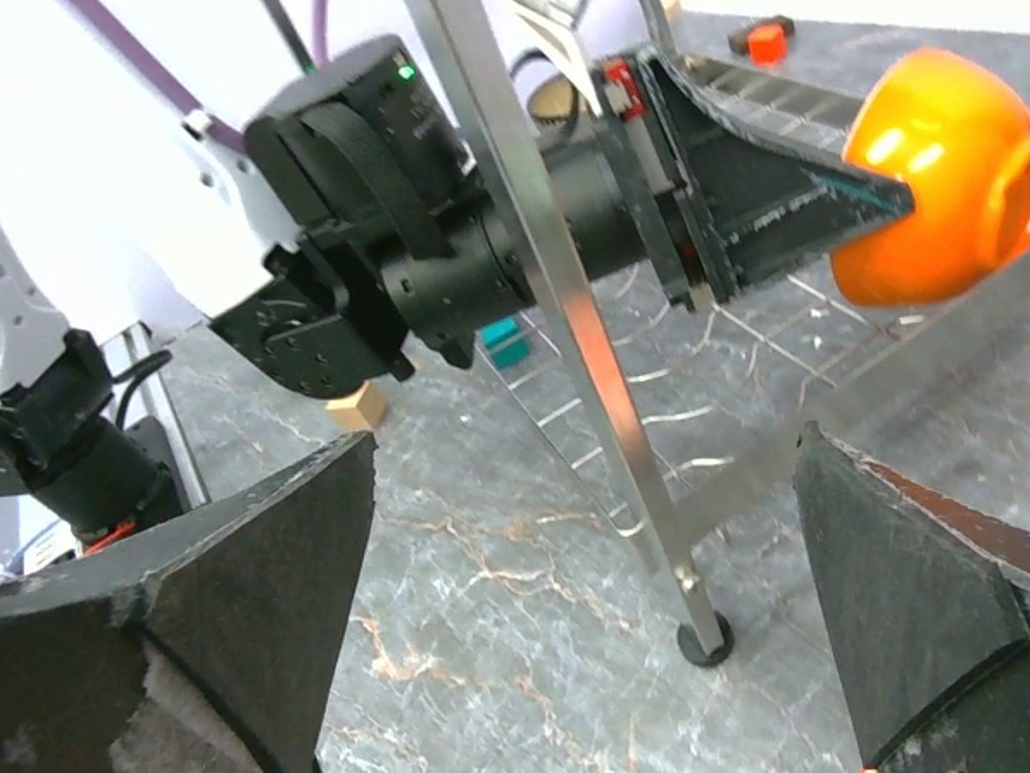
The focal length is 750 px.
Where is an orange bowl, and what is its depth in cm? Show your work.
Location: (942, 133)
Edges: (932, 303), (963, 58)
Span in pixels = √((963 − 932)² + (303 − 58)²) = 247 px
True span ≈ 10.0 cm
Distance = focal length × true span / span in pixels = 750 × 10.0 / 247 = 30.4 cm
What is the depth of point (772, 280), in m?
0.296
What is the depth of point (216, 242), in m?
0.294
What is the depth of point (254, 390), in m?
0.589
